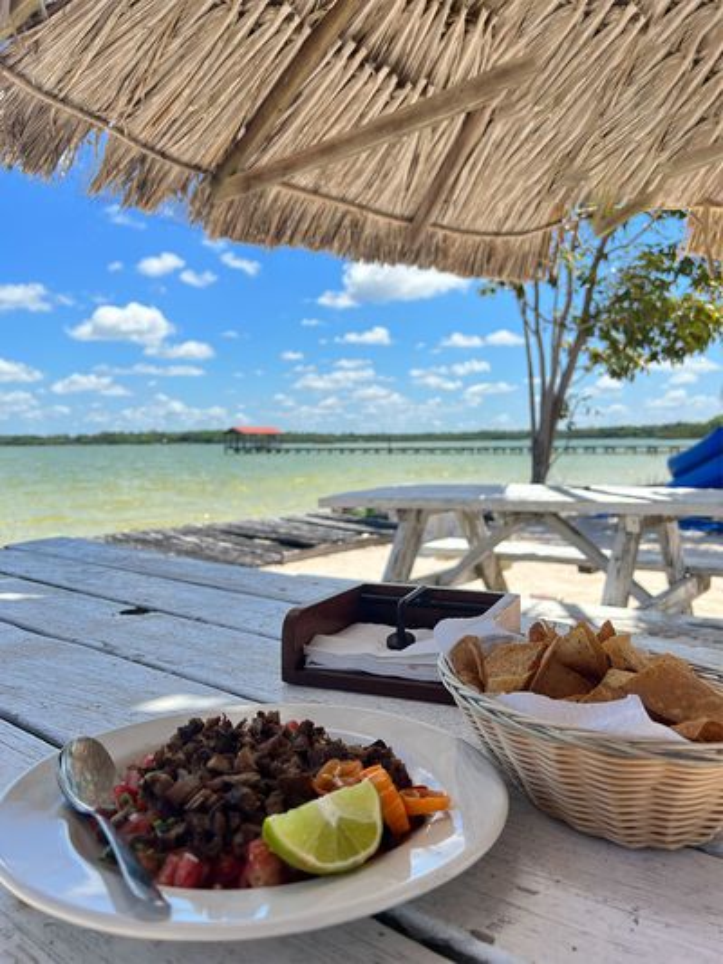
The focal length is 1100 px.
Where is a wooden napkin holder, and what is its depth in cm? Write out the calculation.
Location: (378, 614)
Endpoints: (282, 653), (503, 597)
Size in the image = √((503 − 282)² + (653 − 597)²) = 228 px
Real size ≈ 18.8 cm
Depth = focal length × real size / size in the image = 1100 × 18.8 / 228 = 90.7 cm
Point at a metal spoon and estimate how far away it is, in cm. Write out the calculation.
Location: (96, 796)
Endpoints: (71, 740), (156, 916)
Size in the image = √((156 − 71)² + (916 − 740)²) = 195 px
Real size ≈ 10.2 cm
Depth = focal length × real size / size in the image = 1100 × 10.2 / 195 = 57.5 cm
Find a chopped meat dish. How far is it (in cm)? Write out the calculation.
Location: (232, 794)
Endpoints: (127, 838), (380, 740)
Size in the image = √((380 − 127)² + (838 − 740)²) = 271 px
Real size ≈ 13.1 cm
Depth = focal length × real size / size in the image = 1100 × 13.1 / 271 = 53.2 cm
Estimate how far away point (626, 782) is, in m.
0.54
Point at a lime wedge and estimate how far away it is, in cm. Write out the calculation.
Location: (328, 831)
Endpoints: (270, 849), (380, 814)
Size in the image = √((380 − 270)² + (849 − 814)²) = 115 px
Real size ≈ 5.3 cm
Depth = focal length × real size / size in the image = 1100 × 5.3 / 115 = 50.7 cm
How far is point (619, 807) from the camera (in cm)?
55.8
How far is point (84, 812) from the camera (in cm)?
55.4
